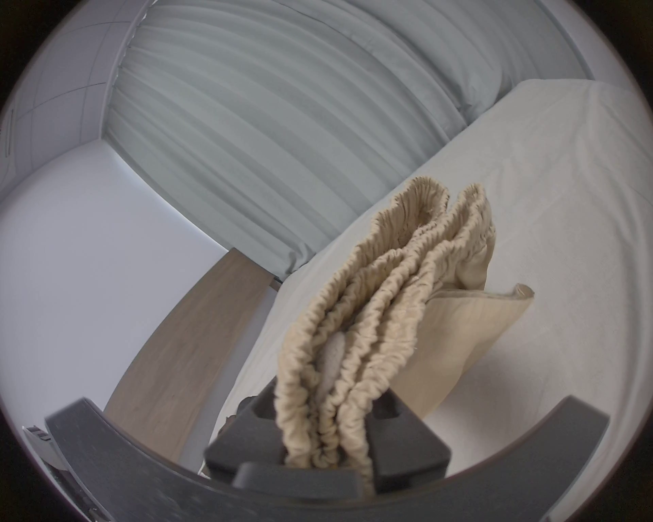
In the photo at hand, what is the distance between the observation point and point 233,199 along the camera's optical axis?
3.328ft

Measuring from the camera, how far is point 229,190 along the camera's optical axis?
0.983m

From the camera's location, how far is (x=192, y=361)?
2.224 ft

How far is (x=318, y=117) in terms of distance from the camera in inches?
26.95

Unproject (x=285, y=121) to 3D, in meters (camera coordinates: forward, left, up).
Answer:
(0.703, 0.195, 0.677)

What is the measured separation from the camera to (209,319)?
859mm

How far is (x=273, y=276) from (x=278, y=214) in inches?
19.67

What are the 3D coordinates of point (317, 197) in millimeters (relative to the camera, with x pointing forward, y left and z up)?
(936, 45, 350)

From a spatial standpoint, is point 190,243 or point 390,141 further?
point 190,243

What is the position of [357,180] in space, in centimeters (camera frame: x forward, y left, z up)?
(83.6, -16.0, 40.8)

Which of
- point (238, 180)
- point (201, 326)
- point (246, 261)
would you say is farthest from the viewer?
point (246, 261)

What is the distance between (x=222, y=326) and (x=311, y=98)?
1255mm

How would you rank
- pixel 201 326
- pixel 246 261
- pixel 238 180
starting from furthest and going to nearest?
1. pixel 246 261
2. pixel 238 180
3. pixel 201 326

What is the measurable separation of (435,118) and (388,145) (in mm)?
257

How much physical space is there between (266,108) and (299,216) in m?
0.620

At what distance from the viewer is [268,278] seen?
1282 millimetres

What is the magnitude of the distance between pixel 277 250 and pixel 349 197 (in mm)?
593

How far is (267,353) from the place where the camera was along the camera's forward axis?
65.5 cm

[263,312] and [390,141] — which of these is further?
[263,312]

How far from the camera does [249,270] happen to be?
121.6cm

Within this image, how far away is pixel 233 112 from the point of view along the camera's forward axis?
70.6 centimetres

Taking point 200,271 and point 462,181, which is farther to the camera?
point 200,271

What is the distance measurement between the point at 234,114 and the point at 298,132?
39.8 cm
